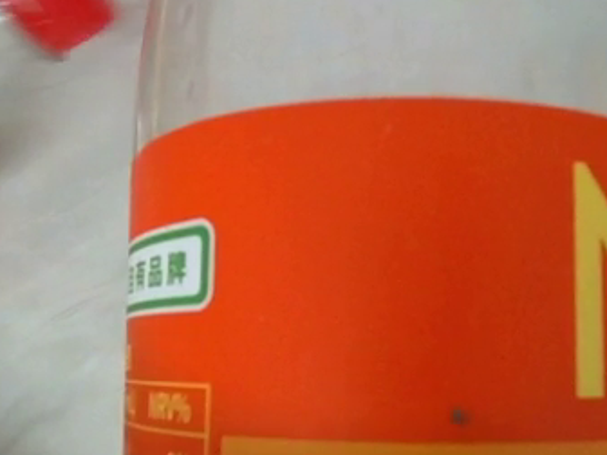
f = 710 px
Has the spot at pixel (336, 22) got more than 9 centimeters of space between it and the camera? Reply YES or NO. NO.
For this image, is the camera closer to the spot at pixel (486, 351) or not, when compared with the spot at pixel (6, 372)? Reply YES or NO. YES.
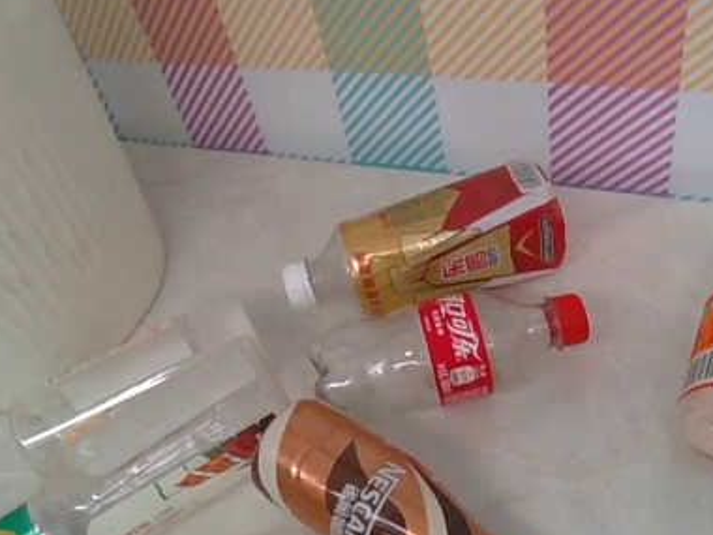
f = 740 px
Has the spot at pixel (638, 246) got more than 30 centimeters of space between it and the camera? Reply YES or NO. YES.
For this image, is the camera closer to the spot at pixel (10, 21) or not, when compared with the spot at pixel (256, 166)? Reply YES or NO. YES.
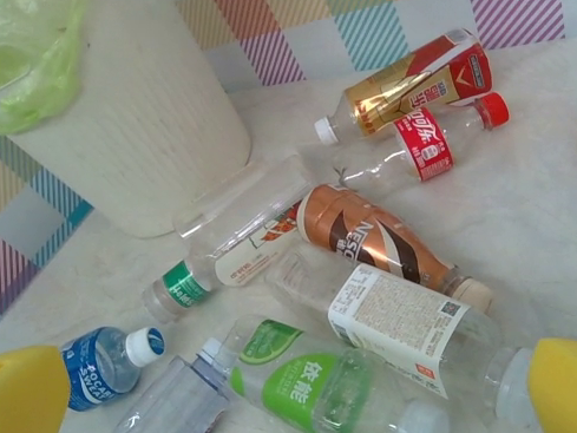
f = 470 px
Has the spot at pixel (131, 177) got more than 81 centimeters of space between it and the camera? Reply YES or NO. NO.
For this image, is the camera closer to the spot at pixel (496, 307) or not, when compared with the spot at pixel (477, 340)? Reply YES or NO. NO.
